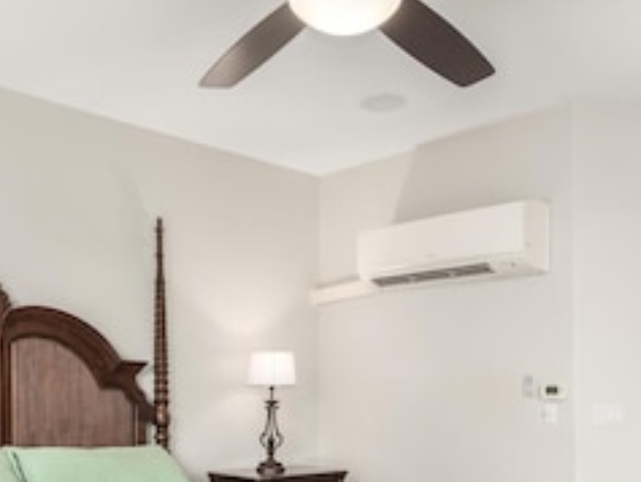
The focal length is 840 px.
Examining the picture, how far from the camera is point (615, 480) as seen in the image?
13.1 feet

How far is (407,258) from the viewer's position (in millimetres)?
4718

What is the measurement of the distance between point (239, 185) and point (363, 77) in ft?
4.71

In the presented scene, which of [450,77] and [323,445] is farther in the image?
[323,445]

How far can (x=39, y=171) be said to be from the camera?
4299 millimetres

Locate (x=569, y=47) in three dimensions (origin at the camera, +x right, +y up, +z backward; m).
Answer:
(1.05, 0.79, -3.68)

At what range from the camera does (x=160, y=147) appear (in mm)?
4840

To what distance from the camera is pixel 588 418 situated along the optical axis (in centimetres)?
407

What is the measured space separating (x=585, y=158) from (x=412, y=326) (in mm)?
1371

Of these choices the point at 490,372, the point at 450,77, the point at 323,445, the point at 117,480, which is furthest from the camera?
the point at 323,445

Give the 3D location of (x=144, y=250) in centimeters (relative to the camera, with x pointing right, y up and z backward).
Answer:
(-96, -7, -467)

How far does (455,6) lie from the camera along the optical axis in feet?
10.9

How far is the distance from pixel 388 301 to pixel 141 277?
1.48 m

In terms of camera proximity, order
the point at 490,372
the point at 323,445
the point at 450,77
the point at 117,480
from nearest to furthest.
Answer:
the point at 450,77 < the point at 117,480 < the point at 490,372 < the point at 323,445

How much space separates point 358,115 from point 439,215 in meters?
0.76

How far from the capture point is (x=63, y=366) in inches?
164

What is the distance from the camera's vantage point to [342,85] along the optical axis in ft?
13.6

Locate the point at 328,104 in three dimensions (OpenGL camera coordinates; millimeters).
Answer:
(46, 663, -4392)

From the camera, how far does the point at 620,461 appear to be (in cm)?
400

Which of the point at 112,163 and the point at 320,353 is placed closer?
the point at 112,163

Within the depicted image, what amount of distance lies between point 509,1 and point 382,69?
80 cm

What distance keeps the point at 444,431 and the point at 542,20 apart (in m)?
2.31
